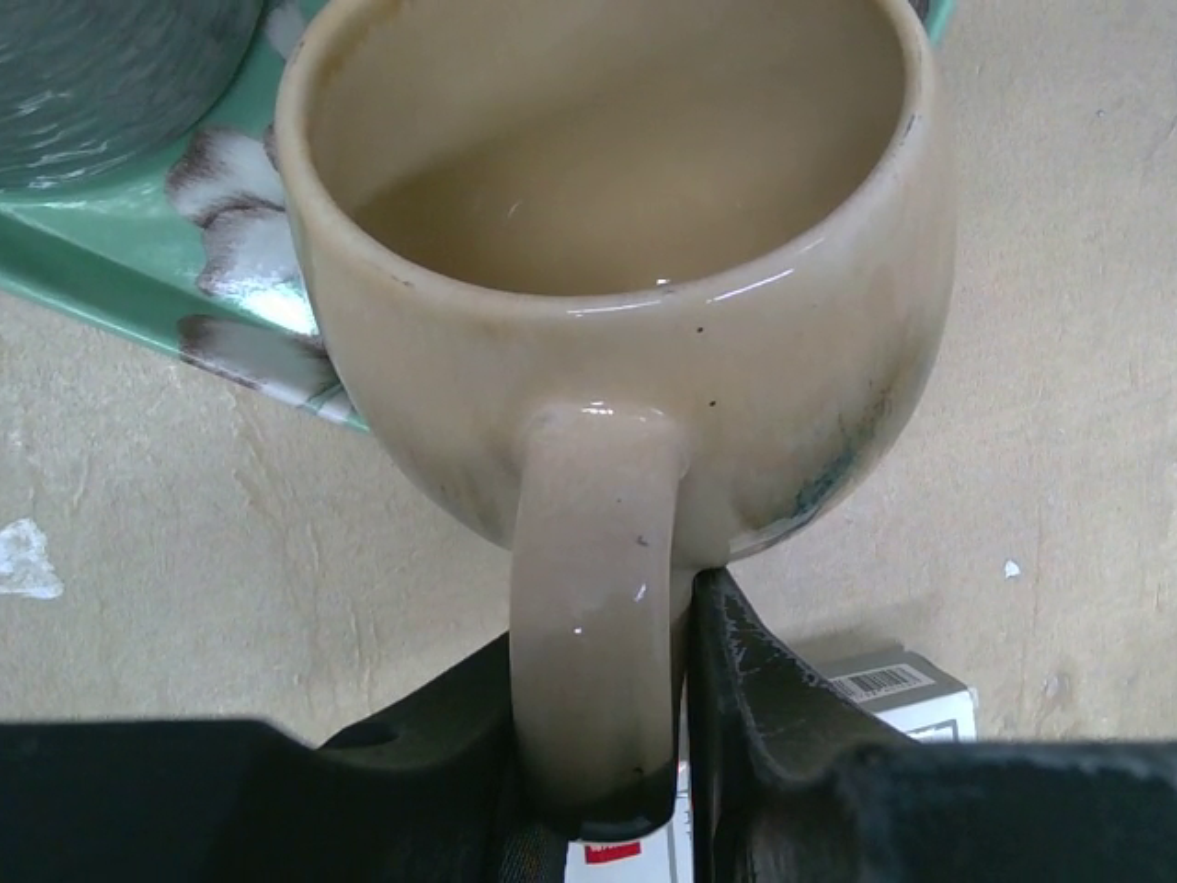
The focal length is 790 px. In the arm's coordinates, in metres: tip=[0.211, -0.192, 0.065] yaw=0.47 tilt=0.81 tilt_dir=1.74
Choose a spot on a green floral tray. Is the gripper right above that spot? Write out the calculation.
Green floral tray: pixel (151, 252)
Where the gripper would land: (596, 533)
Gap right in the image ~ -0.094 m
Gap up in the image ~ 0.063 m
Image right, in the arm's axes = (cos(yaw), sin(yaw)) = (cos(0.47), sin(0.47)) = (0.892, 0.453)
Image up, in the arm's axes = (-sin(yaw), cos(yaw)) = (-0.453, 0.892)
Move = gap right * image right + gap up * image up = -0.094 * (0.892, 0.453) + 0.063 * (-0.453, 0.892) = (-0.112, 0.014) m
Goal = tip + move = (0.211, -0.192) + (-0.112, 0.014) = (0.099, -0.178) m
Distance to move = sqrt((-0.112)**2 + 0.014**2) = 0.113 m
Lined up (within 0.02 m)? 0.113 >= 0.02, so no
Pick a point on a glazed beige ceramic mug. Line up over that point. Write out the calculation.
Glazed beige ceramic mug: pixel (618, 188)
Where the gripper would land: (596, 533)
Gap right in the image ~ -0.004 m
Gap up in the image ~ 0.074 m
Image right, in the arm's axes = (cos(yaw), sin(yaw)) = (cos(0.47), sin(0.47)) = (0.892, 0.453)
Image up, in the arm's axes = (-sin(yaw), cos(yaw)) = (-0.453, 0.892)
Move = gap right * image right + gap up * image up = -0.004 * (0.892, 0.453) + 0.074 * (-0.453, 0.892) = (-0.037, 0.064) m
Goal = tip + move = (0.211, -0.192) + (-0.037, 0.064) = (0.174, -0.128) m
Distance to move = sqrt((-0.037)**2 + 0.064**2) = 0.074 m
Lined up before moving (within 0.02 m)? 0.074 >= 0.02, so no
